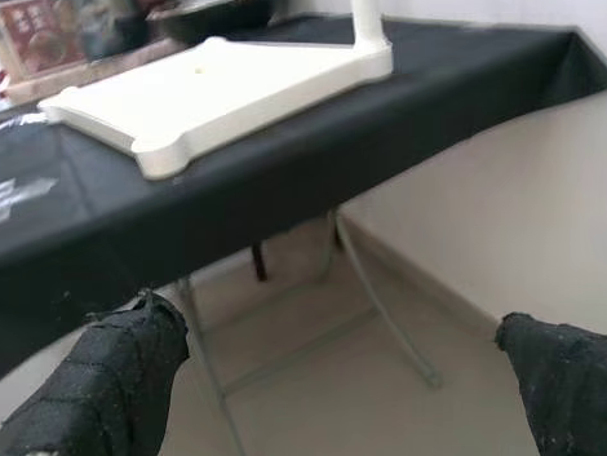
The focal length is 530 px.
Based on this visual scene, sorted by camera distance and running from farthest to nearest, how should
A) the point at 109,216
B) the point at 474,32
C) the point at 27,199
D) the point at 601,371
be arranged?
1. the point at 474,32
2. the point at 27,199
3. the point at 109,216
4. the point at 601,371

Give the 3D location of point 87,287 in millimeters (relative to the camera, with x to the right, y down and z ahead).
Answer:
(-198, 55, 484)

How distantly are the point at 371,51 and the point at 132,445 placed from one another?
0.663 metres

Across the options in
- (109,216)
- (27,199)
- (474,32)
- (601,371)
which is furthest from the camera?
(474,32)

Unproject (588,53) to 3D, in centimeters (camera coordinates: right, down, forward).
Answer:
(35.9, -21.9, 66.7)

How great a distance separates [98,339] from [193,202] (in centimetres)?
43.2

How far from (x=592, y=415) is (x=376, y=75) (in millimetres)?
653

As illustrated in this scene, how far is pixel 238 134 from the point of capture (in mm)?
588

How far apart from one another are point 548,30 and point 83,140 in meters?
0.661

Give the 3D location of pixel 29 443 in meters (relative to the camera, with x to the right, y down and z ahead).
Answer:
(-0.032, 0.025, 0.060)

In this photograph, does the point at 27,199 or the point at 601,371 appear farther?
the point at 27,199

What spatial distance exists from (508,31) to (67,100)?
2.279ft

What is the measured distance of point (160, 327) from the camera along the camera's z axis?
0.091m

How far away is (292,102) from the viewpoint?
0.622 meters

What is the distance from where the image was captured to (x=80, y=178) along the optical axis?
61.2 cm

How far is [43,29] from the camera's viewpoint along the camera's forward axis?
1424 millimetres

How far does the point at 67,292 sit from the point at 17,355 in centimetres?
7.2

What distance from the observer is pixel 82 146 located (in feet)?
2.432

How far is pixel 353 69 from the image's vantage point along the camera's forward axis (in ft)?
2.180

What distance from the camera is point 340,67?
0.653 meters

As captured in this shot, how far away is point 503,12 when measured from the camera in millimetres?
802

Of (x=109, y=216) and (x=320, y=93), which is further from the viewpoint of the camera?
(x=320, y=93)

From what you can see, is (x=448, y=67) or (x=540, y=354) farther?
(x=448, y=67)
